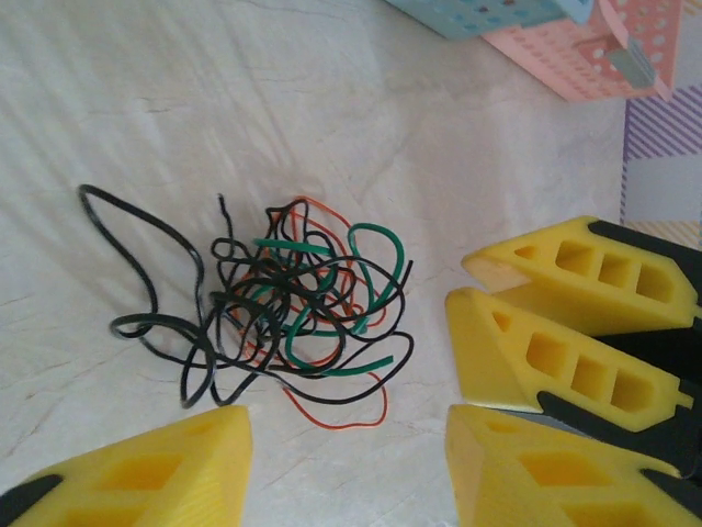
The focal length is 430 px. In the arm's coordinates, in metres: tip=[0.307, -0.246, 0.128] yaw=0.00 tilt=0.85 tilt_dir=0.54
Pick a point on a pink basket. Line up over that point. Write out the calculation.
Pink basket: at (552, 43)
Where the gripper would land: (156, 344)
Error right in the picture: about 0.251 m
Error up in the picture: about 0.174 m
Picture right, in the arm's axes = (cos(yaw), sin(yaw)) = (cos(0.00), sin(0.00)) = (1.000, 0.000)
Picture up, in the arm's axes = (-sin(yaw), cos(yaw)) = (0.000, 1.000)
Move = error right * picture right + error up * picture up = 0.251 * (1.000, 0.000) + 0.174 * (0.000, 1.000) = (0.251, 0.174) m
Goal = tip + move = (0.307, -0.246) + (0.251, 0.174) = (0.558, -0.072) m
Distance to move = sqrt(0.251^2 + 0.174^2) = 0.305 m
Lined up to begin with (within 0.02 m)? 0.305 >= 0.02, so no
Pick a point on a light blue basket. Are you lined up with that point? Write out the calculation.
Light blue basket: at (454, 19)
Where the gripper would land: (156, 344)
Error right in the picture: about 0.161 m
Error up in the picture: about 0.167 m
Picture right, in the arm's axes = (cos(yaw), sin(yaw)) = (cos(0.00), sin(0.00)) = (1.000, 0.000)
Picture up, in the arm's axes = (-sin(yaw), cos(yaw)) = (0.000, 1.000)
Move = error right * picture right + error up * picture up = 0.161 * (1.000, 0.000) + 0.167 * (0.000, 1.000) = (0.161, 0.167) m
Goal = tip + move = (0.307, -0.246) + (0.161, 0.167) = (0.468, -0.079) m
Distance to move = sqrt(0.161^2 + 0.167^2) = 0.232 m
Lined up (within 0.02 m)? 0.232 >= 0.02, so no
